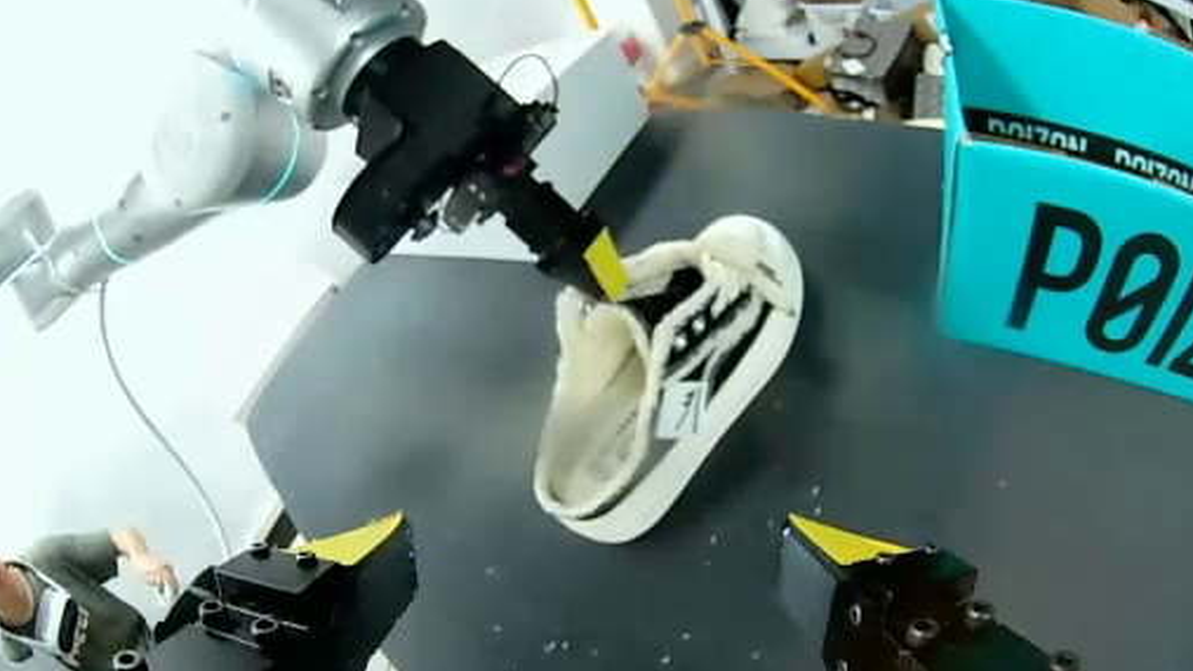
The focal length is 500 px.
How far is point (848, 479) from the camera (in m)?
0.264
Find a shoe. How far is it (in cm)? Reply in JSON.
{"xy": [657, 382], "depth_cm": 26.2}
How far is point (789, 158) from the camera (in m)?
0.461
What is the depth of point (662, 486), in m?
0.282
